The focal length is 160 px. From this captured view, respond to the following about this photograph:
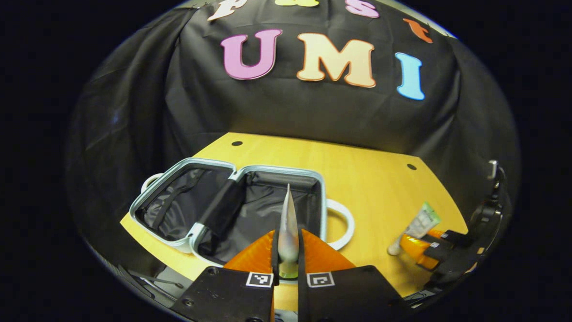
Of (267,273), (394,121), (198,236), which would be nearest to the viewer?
(267,273)

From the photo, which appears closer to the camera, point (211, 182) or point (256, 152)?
point (211, 182)

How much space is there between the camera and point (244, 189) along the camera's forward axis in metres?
0.388

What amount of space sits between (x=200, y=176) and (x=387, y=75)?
84.6 cm

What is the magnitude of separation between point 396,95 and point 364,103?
172mm

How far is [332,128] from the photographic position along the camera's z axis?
0.672 meters

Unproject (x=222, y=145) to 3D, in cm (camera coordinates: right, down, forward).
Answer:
(-31.1, -9.1, 71.2)

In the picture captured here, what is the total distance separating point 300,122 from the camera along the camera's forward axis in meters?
0.692

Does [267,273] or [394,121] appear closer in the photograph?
[267,273]

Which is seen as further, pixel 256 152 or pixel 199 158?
pixel 256 152

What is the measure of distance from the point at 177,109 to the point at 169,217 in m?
0.835

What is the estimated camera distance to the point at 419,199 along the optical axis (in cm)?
37.1

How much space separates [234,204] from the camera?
323 millimetres

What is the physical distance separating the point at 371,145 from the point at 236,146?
2.130ft

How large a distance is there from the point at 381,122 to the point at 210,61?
2.997ft

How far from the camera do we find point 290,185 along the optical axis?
405 millimetres

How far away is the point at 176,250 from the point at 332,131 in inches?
29.77

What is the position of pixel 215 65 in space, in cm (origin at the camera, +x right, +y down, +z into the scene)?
(-36.2, -55.2, 58.1)

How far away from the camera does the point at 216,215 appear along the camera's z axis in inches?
10.40

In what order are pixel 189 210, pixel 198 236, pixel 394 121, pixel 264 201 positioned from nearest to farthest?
pixel 198 236 < pixel 189 210 < pixel 264 201 < pixel 394 121

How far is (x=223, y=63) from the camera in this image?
1.870 feet

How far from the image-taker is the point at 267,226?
12.03 inches

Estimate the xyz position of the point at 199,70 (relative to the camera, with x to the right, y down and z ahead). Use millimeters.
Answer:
(-471, -561, 603)
